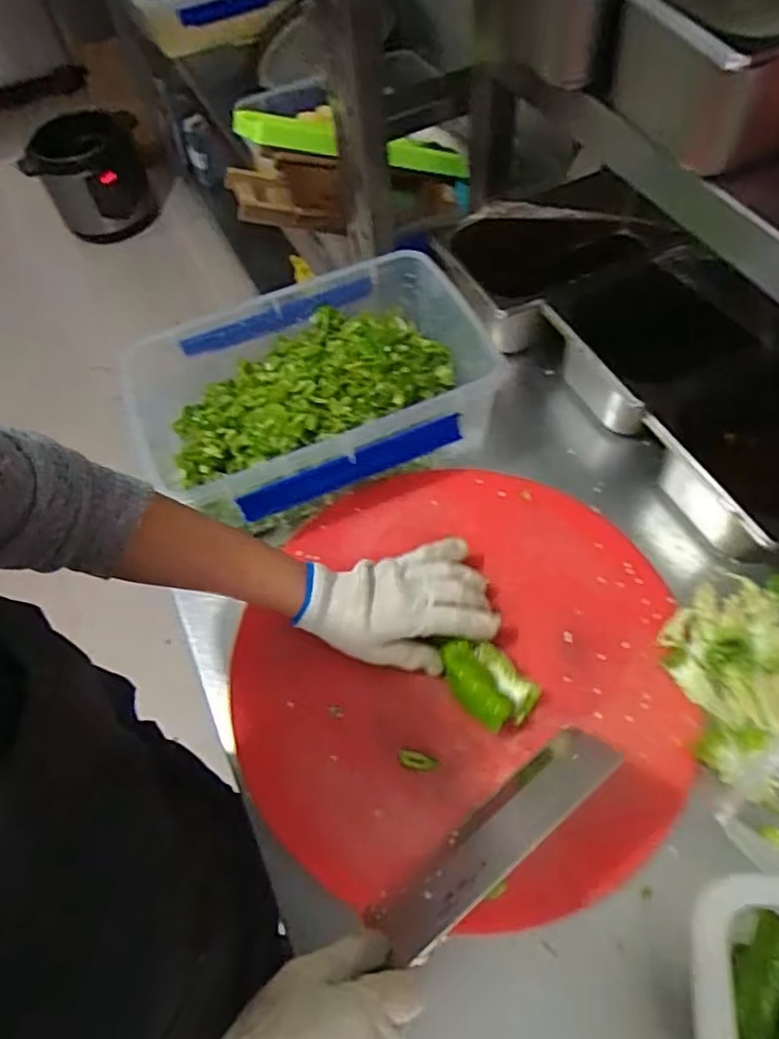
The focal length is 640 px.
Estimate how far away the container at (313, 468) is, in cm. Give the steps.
Endpoints: (141, 459), (488, 335)
Actual size ≈ 40.3 cm
Size in the image = √((488 - 141)² + (459 - 335)²) = 368 px
Distance from the camera = focal length · actual size / size in the image = 640 · 40.3 / 368 = 70.1 cm
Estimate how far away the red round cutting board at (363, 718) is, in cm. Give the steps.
Endpoints: (231, 718), (701, 718)
Actual size ≈ 42.9 cm
Size in the image = 701 - 231 = 470 px
Distance from the camera = focal length · actual size / size in the image = 640 · 42.9 / 470 = 58.4 cm
